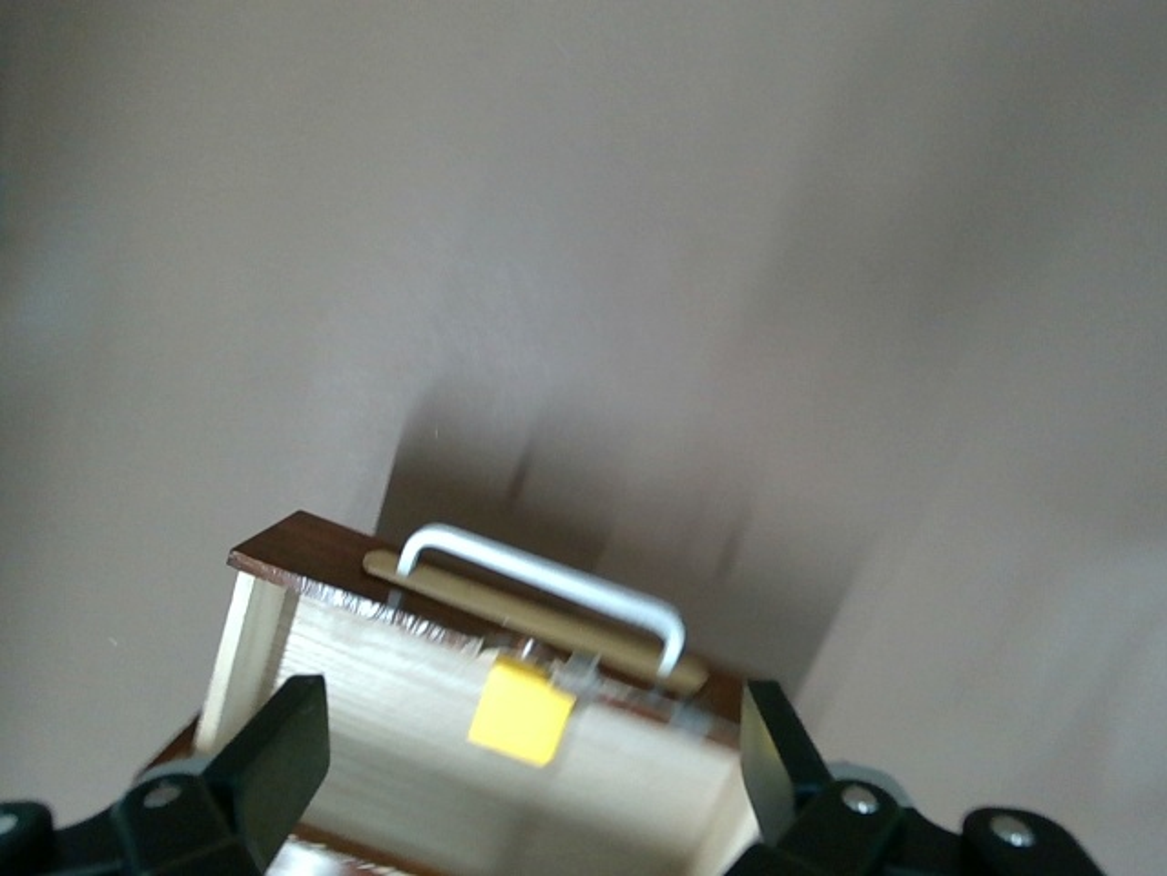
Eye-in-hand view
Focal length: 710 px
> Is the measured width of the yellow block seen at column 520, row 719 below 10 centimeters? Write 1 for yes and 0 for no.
1
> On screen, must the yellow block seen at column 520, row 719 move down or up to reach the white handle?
Up.
